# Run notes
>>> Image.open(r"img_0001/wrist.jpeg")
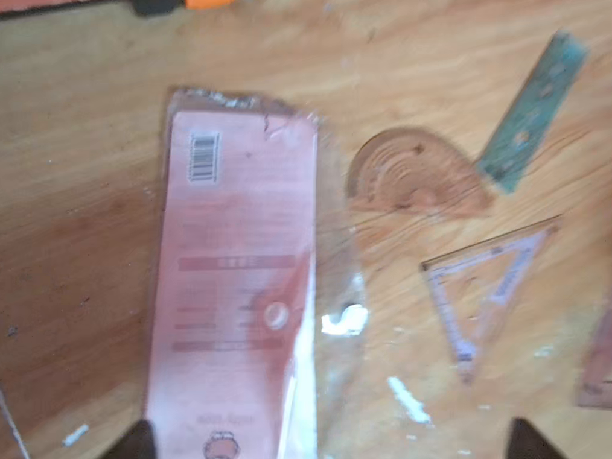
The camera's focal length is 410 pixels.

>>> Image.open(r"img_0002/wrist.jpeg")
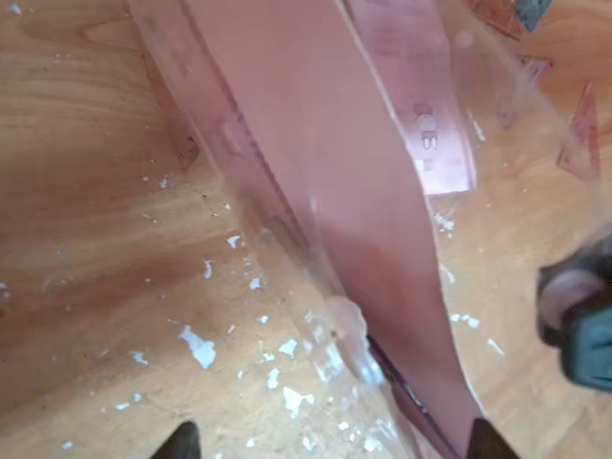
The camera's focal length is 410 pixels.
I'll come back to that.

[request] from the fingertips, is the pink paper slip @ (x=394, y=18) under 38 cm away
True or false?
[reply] True
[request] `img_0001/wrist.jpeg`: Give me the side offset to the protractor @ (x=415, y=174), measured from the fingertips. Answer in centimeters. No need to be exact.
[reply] 5 cm right
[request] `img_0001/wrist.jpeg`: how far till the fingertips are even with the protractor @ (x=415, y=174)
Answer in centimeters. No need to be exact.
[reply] 17 cm
